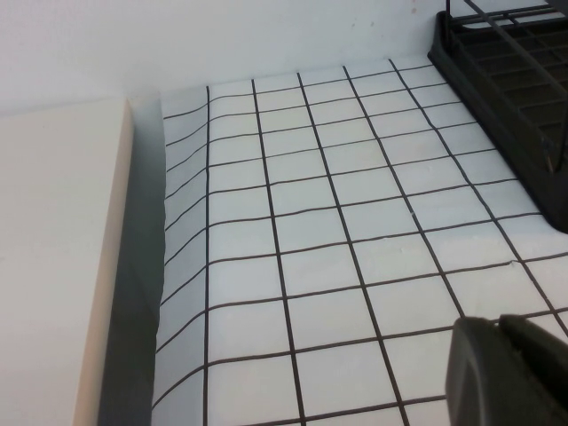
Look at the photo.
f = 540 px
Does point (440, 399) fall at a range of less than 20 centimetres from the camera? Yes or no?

no

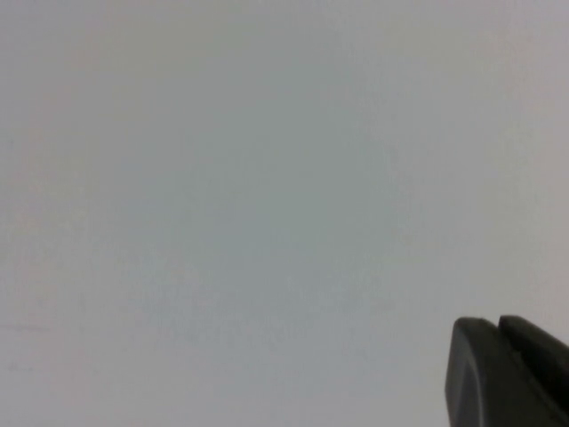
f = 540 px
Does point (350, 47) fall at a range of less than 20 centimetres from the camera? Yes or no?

no

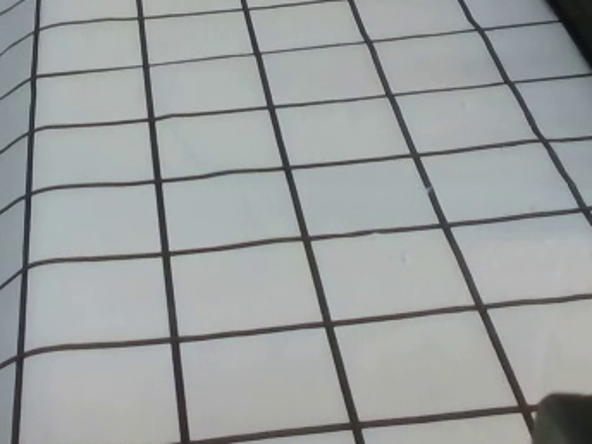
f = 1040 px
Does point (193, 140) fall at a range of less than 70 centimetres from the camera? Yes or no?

yes

